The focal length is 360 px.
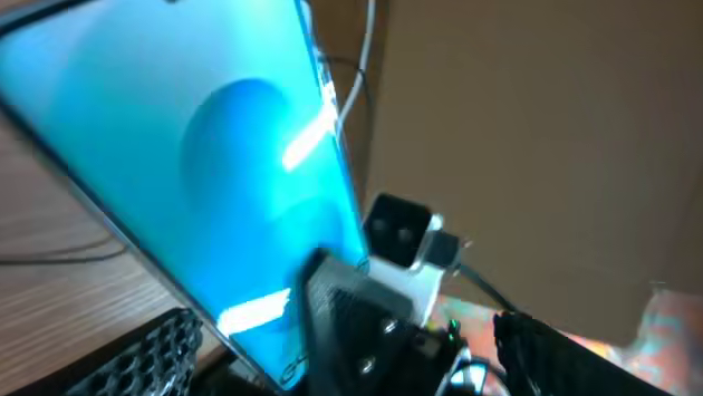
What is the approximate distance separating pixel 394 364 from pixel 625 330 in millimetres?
842

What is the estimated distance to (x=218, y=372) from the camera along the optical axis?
20.52 inches

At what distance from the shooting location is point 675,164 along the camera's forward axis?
0.667 m

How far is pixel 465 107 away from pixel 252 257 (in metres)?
0.777

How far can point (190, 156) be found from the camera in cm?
8.6

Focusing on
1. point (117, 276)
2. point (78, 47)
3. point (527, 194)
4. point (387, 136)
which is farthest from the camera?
point (387, 136)

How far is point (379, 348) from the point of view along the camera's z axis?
0.501 feet

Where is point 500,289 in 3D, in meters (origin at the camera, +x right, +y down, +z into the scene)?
(0.352, 0.216, 0.847)

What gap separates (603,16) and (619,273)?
510 millimetres

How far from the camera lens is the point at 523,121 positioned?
75.6cm

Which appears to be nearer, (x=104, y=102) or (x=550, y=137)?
(x=104, y=102)

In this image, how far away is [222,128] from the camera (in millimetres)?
89

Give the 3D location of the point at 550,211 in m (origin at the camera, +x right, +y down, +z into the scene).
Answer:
(0.428, 0.029, 0.769)

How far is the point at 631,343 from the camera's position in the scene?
75.6cm

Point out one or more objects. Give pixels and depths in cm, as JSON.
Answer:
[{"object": "phone", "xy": [188, 165], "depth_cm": 8.6}]

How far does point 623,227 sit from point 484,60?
1.451ft

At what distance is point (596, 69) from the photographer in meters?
0.686

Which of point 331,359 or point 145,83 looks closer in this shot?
point 145,83
